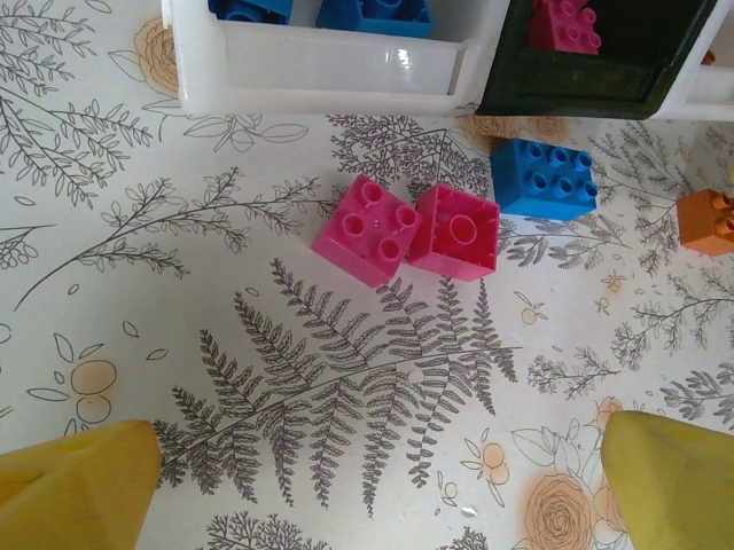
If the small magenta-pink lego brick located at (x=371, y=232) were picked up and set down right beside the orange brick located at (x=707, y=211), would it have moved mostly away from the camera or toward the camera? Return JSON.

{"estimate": "away from the camera"}

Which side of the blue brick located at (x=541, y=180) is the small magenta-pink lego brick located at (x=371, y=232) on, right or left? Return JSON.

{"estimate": "left"}

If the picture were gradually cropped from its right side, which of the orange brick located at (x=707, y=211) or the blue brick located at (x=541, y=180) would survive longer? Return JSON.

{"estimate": "the blue brick"}

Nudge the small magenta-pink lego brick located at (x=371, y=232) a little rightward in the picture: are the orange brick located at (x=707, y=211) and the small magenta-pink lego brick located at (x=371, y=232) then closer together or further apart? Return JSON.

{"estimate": "closer together"}

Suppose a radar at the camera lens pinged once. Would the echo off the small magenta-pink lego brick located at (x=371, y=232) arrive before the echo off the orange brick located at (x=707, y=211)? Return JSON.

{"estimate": "yes"}

